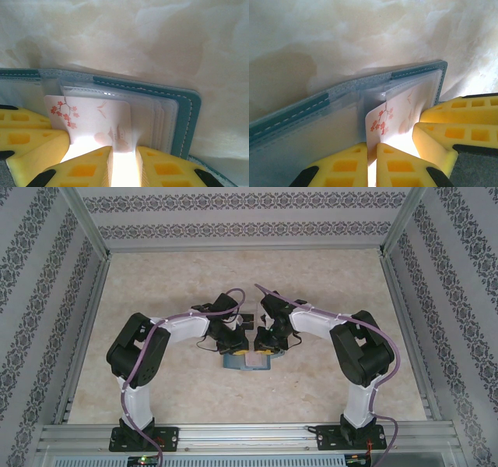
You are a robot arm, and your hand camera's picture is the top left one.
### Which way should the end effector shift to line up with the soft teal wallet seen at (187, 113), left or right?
right

